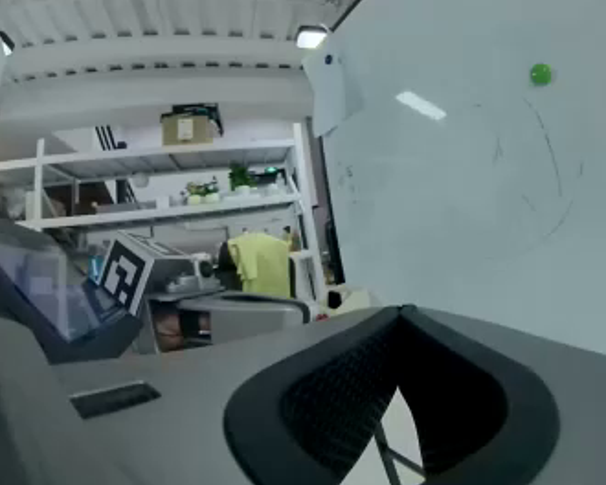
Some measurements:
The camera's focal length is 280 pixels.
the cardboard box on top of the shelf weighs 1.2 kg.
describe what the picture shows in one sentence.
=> a gripper's dark fingers are in the foreground, with a whiteboard on the right and white shelves, a yellow cloth and a box with a black and white marker in the background.
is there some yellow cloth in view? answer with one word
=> yes
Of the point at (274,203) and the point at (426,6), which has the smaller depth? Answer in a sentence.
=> The point at (426,6) is closest.
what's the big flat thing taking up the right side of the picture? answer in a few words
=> a whiteboard
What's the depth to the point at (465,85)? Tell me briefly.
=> 0.343 m from the camera.
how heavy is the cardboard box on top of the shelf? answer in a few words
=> 1.2 kg
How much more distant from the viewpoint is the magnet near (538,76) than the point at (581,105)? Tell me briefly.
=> About 0.036 m further away.
